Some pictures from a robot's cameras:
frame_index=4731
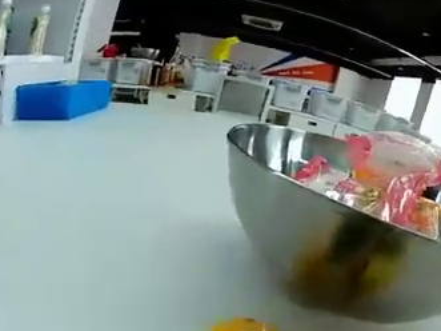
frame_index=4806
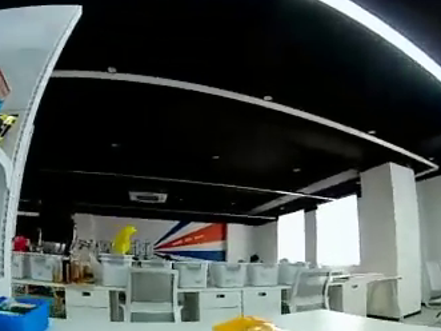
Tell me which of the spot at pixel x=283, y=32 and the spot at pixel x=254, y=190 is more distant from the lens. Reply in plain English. Comparing the spot at pixel x=283, y=32 with the spot at pixel x=254, y=190, the object at greater depth is the spot at pixel x=254, y=190.
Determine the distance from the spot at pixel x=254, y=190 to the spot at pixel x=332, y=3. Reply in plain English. The actual distance between the spot at pixel x=254, y=190 and the spot at pixel x=332, y=3 is close to 431.9cm.
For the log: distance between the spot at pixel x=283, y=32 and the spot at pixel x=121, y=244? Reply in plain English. Measured in 3D, the distance from the spot at pixel x=283, y=32 to the spot at pixel x=121, y=244 is 228.0cm.
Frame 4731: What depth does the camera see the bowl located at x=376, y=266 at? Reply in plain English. The photo places the bowl located at x=376, y=266 at a depth of 8.1cm.
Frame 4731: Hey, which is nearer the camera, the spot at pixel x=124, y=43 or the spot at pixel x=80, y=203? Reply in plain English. Of the two, the spot at pixel x=124, y=43 and the spot at pixel x=80, y=203, the one nearest the camera is the spot at pixel x=80, y=203.
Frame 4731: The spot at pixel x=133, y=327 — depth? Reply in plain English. Relative to the camera, the spot at pixel x=133, y=327 sits at a depth of 12.4cm.
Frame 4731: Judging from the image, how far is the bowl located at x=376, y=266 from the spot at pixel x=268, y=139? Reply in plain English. The direct distance between the bowl located at x=376, y=266 and the spot at pixel x=268, y=139 works out to 14.0cm.
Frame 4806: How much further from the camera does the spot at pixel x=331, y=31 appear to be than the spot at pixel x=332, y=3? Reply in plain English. Along the depth axis, the spot at pixel x=331, y=31 lies beyond the spot at pixel x=332, y=3 by 64.5cm.
